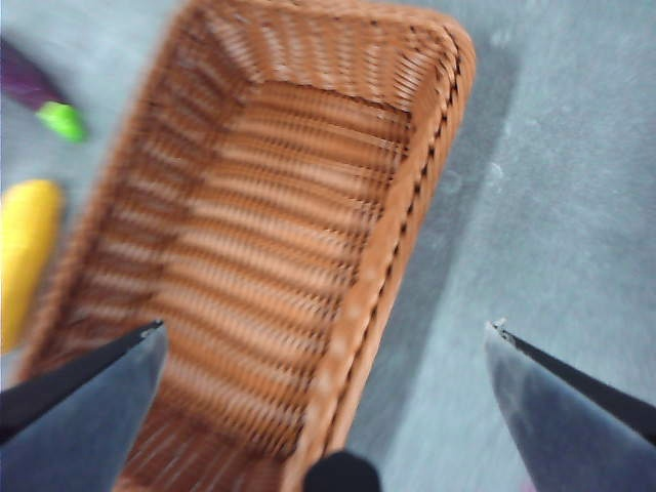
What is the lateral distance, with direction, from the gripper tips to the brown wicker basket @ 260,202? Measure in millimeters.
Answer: 49mm to the left
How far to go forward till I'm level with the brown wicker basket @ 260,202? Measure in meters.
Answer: 0.180m
